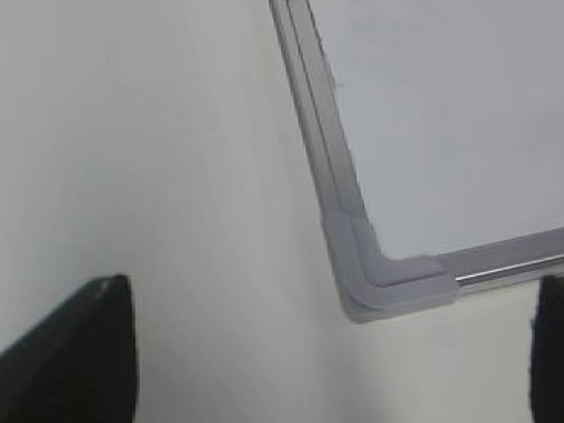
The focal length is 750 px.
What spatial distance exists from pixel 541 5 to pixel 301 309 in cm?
19.9

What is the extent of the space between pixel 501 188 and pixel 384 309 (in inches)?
3.11

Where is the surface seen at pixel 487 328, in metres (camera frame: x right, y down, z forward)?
(0.087, 0.049, 0.325)

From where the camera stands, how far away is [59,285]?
1.141 ft

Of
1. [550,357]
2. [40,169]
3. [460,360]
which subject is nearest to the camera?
[550,357]

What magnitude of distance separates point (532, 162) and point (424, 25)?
0.091 meters

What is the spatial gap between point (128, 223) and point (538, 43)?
0.721 feet

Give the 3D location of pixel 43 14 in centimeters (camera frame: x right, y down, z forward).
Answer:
(-12.9, -10.7, 40.6)

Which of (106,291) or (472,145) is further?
(472,145)

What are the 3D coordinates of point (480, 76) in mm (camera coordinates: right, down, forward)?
(98, -67, 367)

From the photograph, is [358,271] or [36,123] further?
[36,123]

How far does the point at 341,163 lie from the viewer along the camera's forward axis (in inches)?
13.94

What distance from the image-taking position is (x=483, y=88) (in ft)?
1.195

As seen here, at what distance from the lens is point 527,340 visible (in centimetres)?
32.2

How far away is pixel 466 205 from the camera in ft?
1.124

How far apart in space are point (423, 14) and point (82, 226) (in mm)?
200

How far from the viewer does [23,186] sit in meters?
0.367

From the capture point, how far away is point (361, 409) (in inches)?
12.48

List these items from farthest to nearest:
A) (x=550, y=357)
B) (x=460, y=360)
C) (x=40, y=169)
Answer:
(x=40, y=169) > (x=460, y=360) > (x=550, y=357)

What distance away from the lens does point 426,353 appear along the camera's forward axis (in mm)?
323

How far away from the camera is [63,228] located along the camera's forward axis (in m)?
0.358

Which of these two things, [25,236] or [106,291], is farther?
[25,236]

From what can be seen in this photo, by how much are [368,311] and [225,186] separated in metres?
0.089
